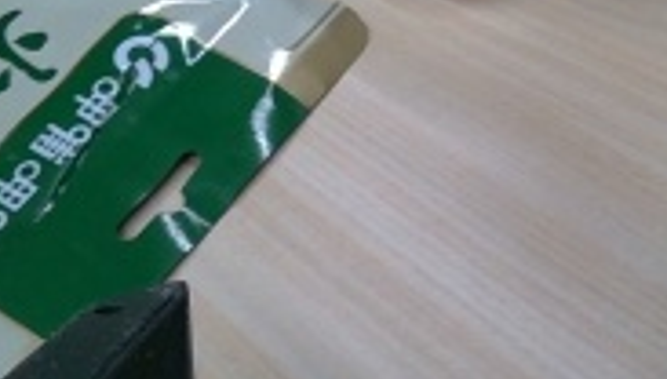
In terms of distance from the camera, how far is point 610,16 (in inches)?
7.36

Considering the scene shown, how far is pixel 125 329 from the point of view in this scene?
8.3cm

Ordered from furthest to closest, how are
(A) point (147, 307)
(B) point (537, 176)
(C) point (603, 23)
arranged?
(C) point (603, 23)
(B) point (537, 176)
(A) point (147, 307)

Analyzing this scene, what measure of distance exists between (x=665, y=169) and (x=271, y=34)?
95 millimetres

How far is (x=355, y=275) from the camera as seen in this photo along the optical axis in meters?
0.154

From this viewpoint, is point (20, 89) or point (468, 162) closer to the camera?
point (468, 162)

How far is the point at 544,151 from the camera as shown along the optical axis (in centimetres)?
16.5

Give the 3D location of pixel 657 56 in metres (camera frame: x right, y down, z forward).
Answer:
(0.074, -0.030, 0.177)

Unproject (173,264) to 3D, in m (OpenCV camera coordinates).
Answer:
(-0.031, 0.015, 0.162)

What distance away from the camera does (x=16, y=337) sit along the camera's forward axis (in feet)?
0.511

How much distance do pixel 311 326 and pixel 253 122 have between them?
0.171ft

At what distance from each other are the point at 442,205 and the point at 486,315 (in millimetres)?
27

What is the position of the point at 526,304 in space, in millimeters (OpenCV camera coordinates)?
(36, 21, 144)

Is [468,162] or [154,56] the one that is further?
[154,56]

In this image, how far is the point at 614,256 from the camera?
0.482 ft

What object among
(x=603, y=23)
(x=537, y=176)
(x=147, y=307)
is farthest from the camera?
(x=603, y=23)

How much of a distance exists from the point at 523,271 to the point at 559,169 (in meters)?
0.026

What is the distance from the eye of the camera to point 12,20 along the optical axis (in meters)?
0.204

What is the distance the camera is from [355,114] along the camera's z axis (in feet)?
0.592

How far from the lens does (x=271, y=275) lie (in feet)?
0.518

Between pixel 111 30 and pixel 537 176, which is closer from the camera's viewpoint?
pixel 537 176

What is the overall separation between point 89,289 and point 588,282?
9.7 centimetres

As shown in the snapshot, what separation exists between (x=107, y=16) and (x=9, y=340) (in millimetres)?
81
